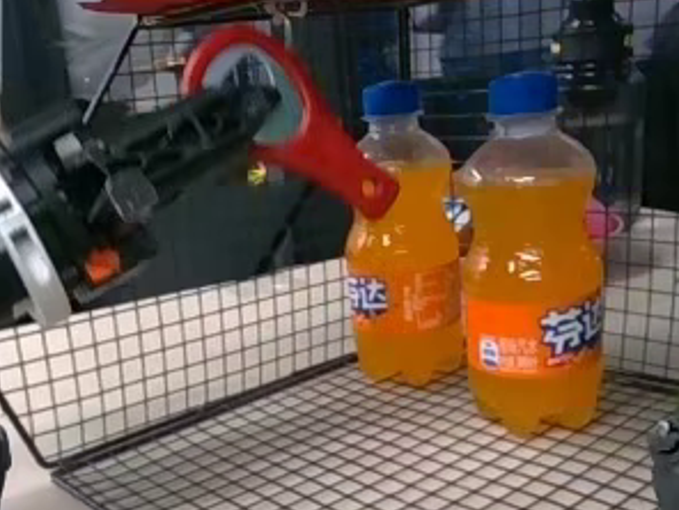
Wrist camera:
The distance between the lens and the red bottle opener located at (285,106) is 35.8 cm.
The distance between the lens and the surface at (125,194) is 28.4 cm.
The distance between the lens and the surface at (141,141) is 30.0 cm.
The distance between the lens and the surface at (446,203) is 49.1 cm.
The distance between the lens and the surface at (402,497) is 37.8 cm.
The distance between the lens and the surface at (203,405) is 49.0 cm.
